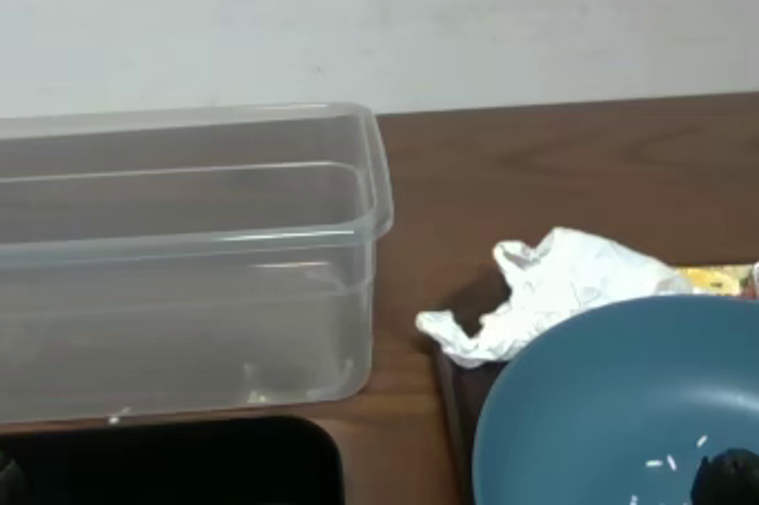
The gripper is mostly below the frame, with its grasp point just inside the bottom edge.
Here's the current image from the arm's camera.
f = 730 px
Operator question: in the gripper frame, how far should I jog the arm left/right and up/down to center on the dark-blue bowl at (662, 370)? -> 0.130m to the right; 0.117m down.
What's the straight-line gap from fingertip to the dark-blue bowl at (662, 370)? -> About 0.253m.
